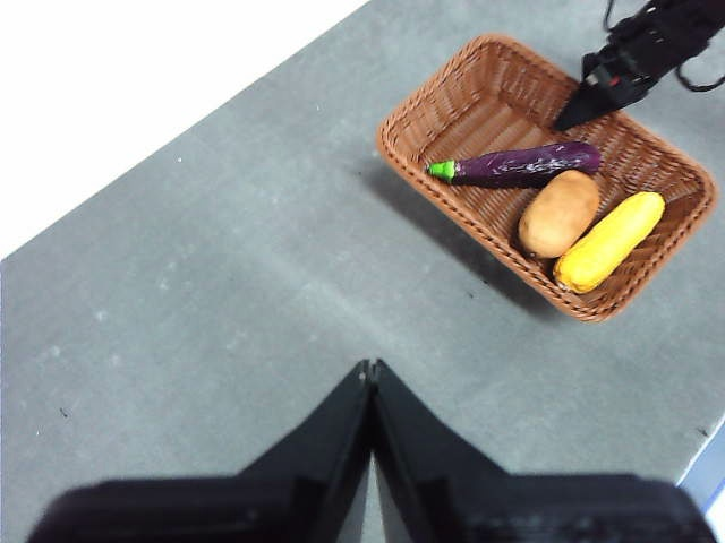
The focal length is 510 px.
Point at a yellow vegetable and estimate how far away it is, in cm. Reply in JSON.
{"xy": [608, 239], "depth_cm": 51.5}
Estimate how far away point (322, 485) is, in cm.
7.2
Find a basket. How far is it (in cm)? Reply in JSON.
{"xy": [476, 101], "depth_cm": 66.5}
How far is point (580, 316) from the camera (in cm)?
48.4
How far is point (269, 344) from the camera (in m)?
0.589
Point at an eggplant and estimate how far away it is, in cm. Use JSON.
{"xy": [521, 164], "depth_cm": 57.2}
